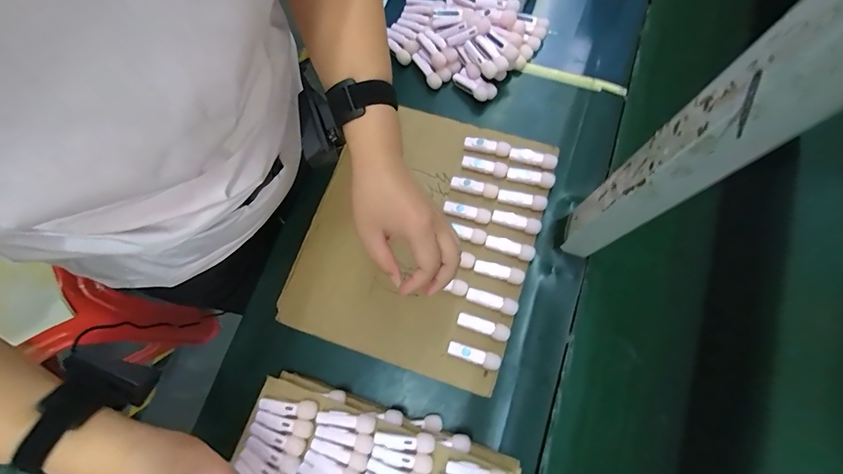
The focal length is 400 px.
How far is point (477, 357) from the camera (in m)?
0.48
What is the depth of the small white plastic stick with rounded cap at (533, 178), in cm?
55.0
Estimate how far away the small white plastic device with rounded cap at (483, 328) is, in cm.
50.2
